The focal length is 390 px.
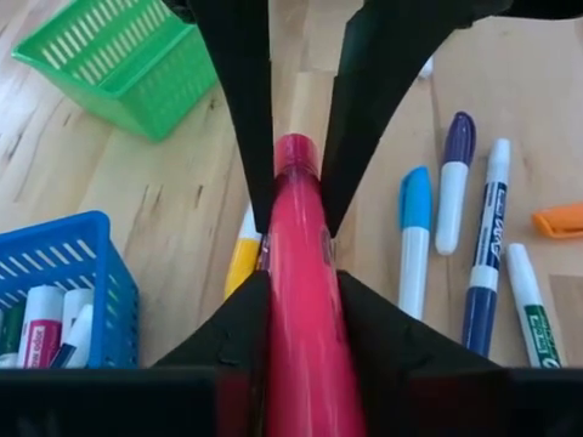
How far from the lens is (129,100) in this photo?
21.9 cm

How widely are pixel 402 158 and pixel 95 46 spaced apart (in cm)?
24.1

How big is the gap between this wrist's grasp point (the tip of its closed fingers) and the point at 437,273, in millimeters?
108

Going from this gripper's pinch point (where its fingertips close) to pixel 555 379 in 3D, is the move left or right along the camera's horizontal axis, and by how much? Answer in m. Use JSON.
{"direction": "right", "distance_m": 0.021}

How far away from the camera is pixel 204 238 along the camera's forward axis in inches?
8.72

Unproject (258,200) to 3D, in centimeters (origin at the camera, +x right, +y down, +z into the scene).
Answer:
(-1.0, -0.5, 11.9)

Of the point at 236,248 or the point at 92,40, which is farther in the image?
the point at 92,40

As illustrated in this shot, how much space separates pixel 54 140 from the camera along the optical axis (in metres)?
0.283

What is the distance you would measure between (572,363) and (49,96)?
382 mm

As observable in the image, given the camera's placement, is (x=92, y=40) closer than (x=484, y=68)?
No

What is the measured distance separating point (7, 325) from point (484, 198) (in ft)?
0.818

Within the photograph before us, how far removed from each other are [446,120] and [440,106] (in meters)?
0.012

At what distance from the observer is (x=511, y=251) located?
0.610ft

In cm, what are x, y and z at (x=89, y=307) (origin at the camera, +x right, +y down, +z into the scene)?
(-9.2, 4.1, 17.2)

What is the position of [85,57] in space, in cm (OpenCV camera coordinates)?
(-15.5, -12.1, 28.7)

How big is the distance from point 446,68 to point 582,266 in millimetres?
145

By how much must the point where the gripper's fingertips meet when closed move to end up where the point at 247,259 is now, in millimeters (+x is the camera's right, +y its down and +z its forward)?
(-26, 1, 90)

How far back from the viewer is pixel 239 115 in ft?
0.351

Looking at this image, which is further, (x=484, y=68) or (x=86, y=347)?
(x=484, y=68)

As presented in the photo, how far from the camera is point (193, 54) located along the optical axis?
24.7cm

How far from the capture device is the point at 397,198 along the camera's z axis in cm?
21.7

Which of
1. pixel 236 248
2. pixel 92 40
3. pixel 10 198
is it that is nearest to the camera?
pixel 236 248

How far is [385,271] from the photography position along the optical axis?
7.78 inches

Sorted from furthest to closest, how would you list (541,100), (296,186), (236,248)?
(541,100)
(236,248)
(296,186)

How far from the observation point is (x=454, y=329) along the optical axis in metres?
0.179

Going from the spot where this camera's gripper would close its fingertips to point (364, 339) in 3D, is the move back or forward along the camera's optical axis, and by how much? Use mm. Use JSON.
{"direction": "back", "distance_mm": 36}

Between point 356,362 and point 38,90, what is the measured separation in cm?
35.8
